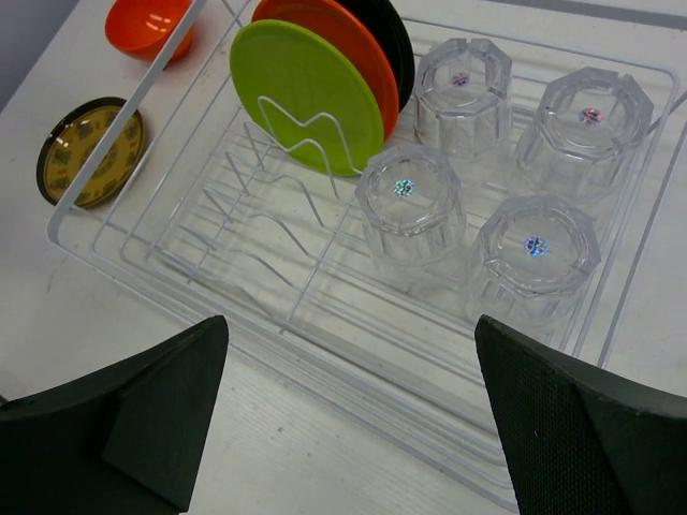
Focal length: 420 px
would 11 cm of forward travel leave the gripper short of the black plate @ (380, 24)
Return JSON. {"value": true}
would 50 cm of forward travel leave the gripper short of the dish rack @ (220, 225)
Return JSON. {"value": false}
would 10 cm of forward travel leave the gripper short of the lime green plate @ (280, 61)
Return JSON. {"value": true}
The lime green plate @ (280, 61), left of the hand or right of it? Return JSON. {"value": "left"}
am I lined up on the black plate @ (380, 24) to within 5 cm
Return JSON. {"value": true}
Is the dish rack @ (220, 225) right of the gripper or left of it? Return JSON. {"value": "left"}
